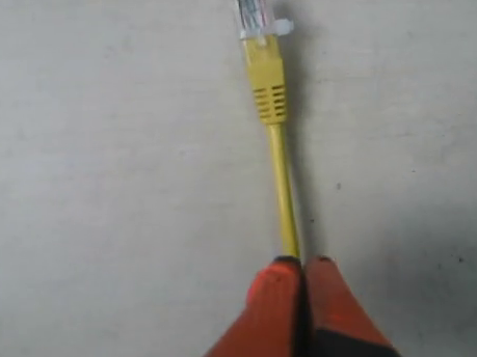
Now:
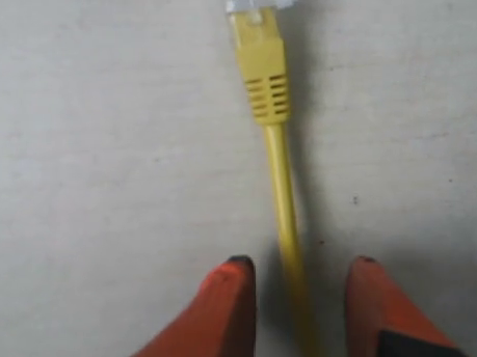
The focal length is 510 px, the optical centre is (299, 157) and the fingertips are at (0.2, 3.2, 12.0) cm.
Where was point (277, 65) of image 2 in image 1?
[278, 78]
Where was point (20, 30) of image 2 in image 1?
[75, 53]
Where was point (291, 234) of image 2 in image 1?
[288, 215]
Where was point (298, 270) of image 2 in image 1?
[294, 245]
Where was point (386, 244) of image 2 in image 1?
[362, 222]
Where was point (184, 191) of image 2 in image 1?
[202, 178]
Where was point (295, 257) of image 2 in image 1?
[291, 234]
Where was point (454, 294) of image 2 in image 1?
[417, 262]
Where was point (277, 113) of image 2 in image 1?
[278, 115]
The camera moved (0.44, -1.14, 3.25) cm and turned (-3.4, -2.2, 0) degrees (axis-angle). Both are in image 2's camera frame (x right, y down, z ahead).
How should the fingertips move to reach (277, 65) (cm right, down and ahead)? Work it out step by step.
Same point in image 1: (278, 78)
Lens distortion: small
Without the rotation = (278, 78) rotated by (3.4, 2.2, 0) degrees = (297, 47)
Disparity in x = 297 − 277 = 20 px
Pixels from centre = 297 − 299 = -2 px
Depth = (focal length × move right − pixels from centre × move ahead) ÷ disparity = (510 × 0.44 − (-2) × 3.25) ÷ 20 = (224.4 − (-6.5)) ÷ 20 = 230.9 ÷ 20 = 11.5 cm
Right of the camera = (x − centre x) × depth ÷ focal length = (277 − 299) × 11.5 ÷ 510 = -0.5 cm
Down from the camera = (y − centre y) × depth ÷ focal length = (65 − 157) × 11.5 ÷ 510 = -2.1 cm
Offset = (right, down, depth) − fingertips = (-0.5, -2.1, 11.5) − (0.2, 3.2, 12.0) = (-0.7, -5.3, -0.5) cm
Between the fingers? no
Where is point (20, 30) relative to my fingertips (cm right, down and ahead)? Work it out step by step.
Same point in image 1: (75, 53)
Lens distortion: small
Without the rotation = (75, 53) rotated by (3.4, 2.2, 0) degrees = (95, 23)
Disparity in x = 95 − 20 = 75 px
Pixels from centre = 95 − 299 = -204 px
Depth = (focal length × move right − pixels from centre × move ahead) ÷ disparity = (510 × 0.44 − (-204) × 3.25) ÷ 75 = (224.4 − (-663)) ÷ 75 = 887.4 ÷ 75 = 11.8 cm
Right of the camera = (x − centre x) × depth ÷ focal length = (20 − 299) × 11.8 ÷ 510 = -6.5 cm
Down from the camera = (y − centre y) × depth ÷ focal length = (30 − 157) × 11.8 ÷ 510 = -2.9 cm
Offset = (right, down, depth) − fingertips = (-6.5, -2.9, 11.8) − (0.2, 3.2, 12.0) = (-6.7, -6.1, -0.2) cm
Between the fingers? no
